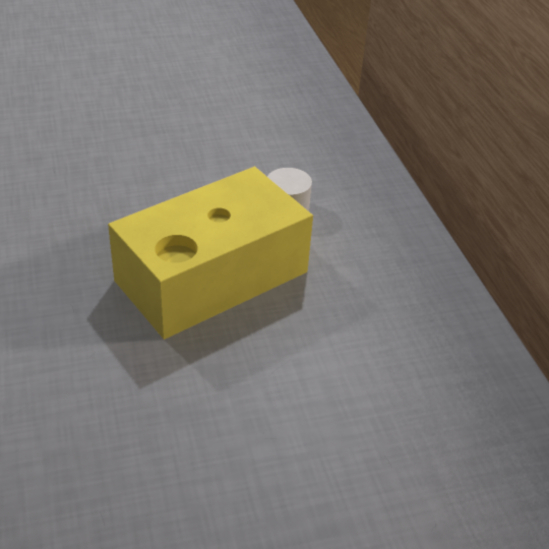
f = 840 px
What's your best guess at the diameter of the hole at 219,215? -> about 1.8 centimetres
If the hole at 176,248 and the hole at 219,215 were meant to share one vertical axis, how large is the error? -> about 5.2 centimetres
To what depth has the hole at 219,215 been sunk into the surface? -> about 0.7 centimetres
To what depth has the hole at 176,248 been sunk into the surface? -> about 1.1 centimetres
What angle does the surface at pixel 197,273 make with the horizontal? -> about 90°
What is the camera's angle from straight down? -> about 48°
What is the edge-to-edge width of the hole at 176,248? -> about 3.2 centimetres
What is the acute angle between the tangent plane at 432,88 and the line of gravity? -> about 0°
